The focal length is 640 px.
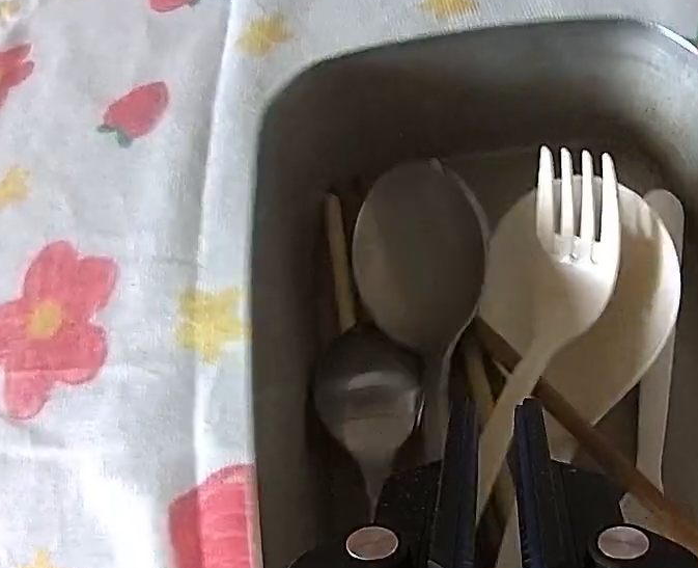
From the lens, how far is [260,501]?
0.117 meters

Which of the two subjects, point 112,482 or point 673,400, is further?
point 112,482

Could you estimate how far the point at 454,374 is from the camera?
16.0 cm

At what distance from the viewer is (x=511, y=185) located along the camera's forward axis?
7.68 inches

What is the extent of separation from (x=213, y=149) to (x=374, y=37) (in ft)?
0.262

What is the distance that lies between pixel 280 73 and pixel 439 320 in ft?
0.456

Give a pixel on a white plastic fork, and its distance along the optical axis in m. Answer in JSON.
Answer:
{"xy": [575, 290], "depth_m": 0.147}

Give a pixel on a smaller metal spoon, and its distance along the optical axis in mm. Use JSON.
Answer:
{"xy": [365, 384], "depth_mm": 156}

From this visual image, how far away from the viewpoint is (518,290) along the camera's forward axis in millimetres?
157

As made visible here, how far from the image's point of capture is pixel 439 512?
0.293 ft

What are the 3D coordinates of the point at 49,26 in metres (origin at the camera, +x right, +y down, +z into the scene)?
(-0.185, -0.145, 0.327)

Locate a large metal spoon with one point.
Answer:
(416,249)

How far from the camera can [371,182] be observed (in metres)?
0.204

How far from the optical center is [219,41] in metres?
0.273

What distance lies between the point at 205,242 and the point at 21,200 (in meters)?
0.107

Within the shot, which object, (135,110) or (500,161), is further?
(135,110)

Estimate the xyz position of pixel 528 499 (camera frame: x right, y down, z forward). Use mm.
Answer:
(26, 33, 89)

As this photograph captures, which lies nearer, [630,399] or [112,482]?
[630,399]

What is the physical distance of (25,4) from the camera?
0.353 metres

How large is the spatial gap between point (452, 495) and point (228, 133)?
185 mm
